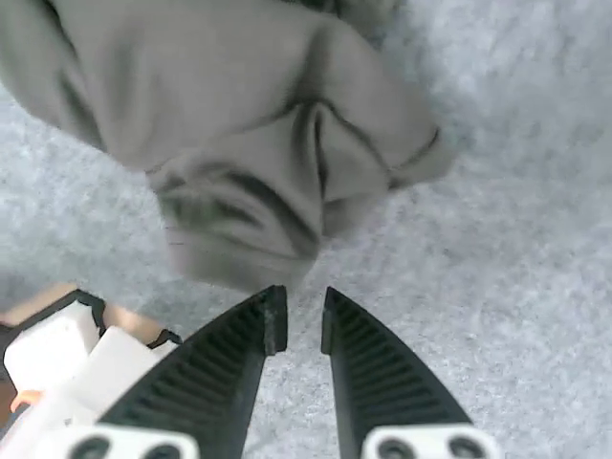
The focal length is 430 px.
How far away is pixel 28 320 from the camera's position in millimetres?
249

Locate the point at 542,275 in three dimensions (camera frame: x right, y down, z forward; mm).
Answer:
(117, 24, 223)

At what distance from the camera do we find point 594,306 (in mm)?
230

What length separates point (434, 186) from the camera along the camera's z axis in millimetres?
203

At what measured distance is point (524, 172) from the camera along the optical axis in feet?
0.652

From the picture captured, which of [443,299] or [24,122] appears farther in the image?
[443,299]

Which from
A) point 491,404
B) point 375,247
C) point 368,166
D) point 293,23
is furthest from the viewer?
point 491,404

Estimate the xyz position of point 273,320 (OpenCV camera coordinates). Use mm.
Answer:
(-12, 25, 120)

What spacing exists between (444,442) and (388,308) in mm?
164

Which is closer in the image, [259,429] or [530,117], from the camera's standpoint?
[530,117]

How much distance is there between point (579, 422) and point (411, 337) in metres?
0.129

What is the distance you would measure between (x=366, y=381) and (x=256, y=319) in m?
0.037

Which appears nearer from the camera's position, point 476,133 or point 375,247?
point 476,133

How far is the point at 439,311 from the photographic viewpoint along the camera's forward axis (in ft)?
0.774

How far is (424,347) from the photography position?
24.8 cm

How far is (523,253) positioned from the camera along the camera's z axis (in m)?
0.218

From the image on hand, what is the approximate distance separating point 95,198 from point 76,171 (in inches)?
0.59

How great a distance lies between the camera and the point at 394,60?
17.9cm

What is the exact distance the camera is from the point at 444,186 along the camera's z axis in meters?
0.203

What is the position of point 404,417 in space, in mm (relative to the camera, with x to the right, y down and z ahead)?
(17, 36, 83)

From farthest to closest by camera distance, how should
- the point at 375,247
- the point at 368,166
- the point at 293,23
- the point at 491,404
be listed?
the point at 491,404, the point at 375,247, the point at 368,166, the point at 293,23

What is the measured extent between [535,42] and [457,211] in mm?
78

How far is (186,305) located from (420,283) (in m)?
0.128
